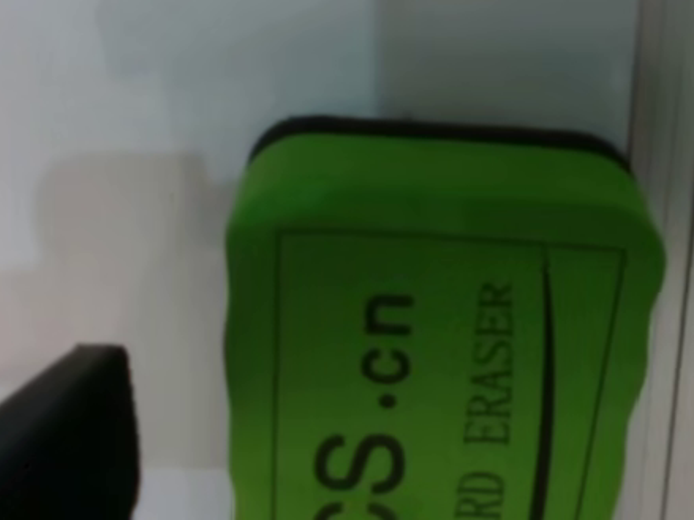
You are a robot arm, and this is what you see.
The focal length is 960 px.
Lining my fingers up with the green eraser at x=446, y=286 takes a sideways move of 0.1 centimeters left.
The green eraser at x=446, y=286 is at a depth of 12.9 centimeters.
